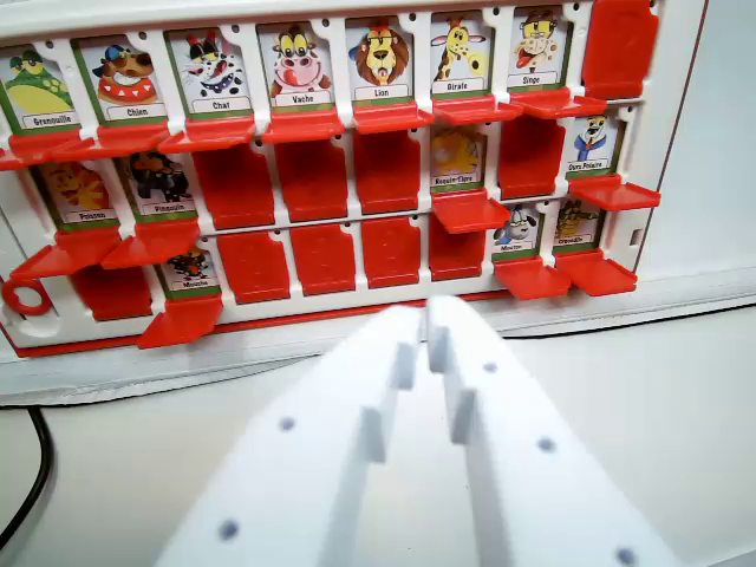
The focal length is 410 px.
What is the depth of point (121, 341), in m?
0.199
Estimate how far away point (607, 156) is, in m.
0.189
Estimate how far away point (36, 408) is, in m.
0.205
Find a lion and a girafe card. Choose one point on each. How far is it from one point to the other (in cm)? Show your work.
Lion: at (382, 53), depth ≈ 15.8 cm
Girafe card: at (461, 36), depth ≈ 15.8 cm
Gap in the image plane ≈ 3.1 cm
Depth gap = 15.8 - 15.8 = 0.0 cm
Total distance = √(gap in the image plane² + depth gap²) = √(3.1² + 0.0²) = 3.1 cm
